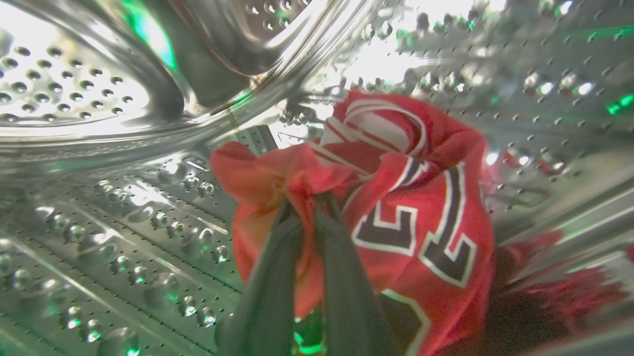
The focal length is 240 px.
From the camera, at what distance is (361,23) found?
265mm

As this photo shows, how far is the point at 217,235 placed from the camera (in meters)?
0.24

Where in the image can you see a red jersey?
(416,208)

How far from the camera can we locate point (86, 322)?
17.6 centimetres

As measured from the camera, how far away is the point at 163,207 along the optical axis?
0.812ft

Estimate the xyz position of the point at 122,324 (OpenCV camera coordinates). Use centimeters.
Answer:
(-15.0, 11.9, 18.3)

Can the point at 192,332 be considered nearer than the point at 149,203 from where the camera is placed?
Yes

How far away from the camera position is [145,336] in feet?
0.60

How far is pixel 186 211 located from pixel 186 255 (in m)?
0.04

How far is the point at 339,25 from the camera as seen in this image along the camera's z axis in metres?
0.27

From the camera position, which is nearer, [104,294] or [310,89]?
[104,294]

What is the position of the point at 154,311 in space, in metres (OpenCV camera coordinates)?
(-0.130, 0.114, 0.194)

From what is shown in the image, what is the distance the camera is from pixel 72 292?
0.604 feet

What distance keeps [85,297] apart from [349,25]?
35.3cm

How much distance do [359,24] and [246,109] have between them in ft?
0.53

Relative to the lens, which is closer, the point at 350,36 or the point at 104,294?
the point at 104,294

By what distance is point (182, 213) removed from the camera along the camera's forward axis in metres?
0.25

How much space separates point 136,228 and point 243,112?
0.543 ft
